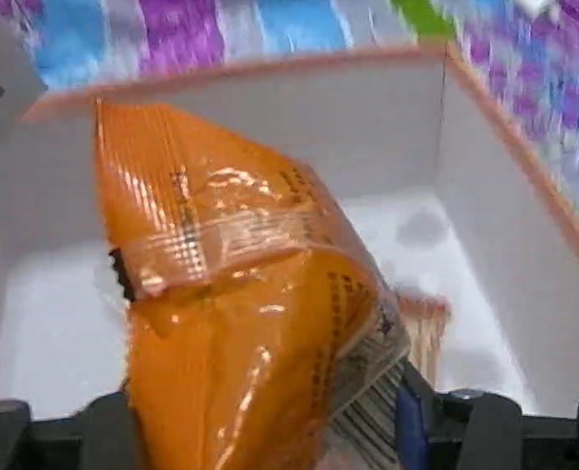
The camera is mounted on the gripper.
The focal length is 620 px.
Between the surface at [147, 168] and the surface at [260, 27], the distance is 51.9 centimetres.
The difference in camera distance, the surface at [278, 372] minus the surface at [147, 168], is -2.2 centimetres.
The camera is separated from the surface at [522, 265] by 29.9 centimetres.
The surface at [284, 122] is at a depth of 37.3 centimetres.
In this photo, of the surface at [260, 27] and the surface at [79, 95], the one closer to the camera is the surface at [79, 95].
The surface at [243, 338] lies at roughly 9.5 centimetres from the camera.
